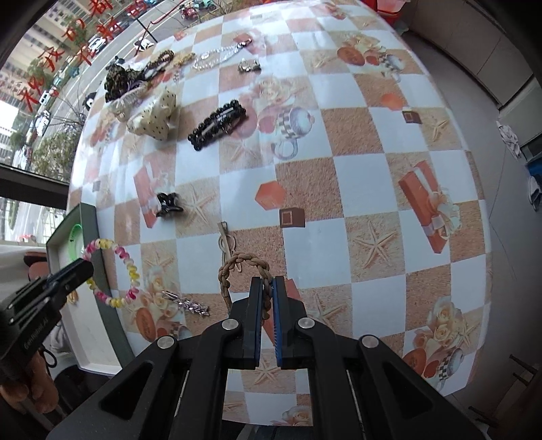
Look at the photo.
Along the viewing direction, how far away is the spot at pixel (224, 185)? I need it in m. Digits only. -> 0.230
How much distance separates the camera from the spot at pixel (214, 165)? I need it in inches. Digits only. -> 9.3
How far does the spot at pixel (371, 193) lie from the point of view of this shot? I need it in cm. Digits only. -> 19.6
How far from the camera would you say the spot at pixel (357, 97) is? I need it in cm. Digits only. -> 20.6
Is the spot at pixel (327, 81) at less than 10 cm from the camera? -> no
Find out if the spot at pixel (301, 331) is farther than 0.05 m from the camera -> yes
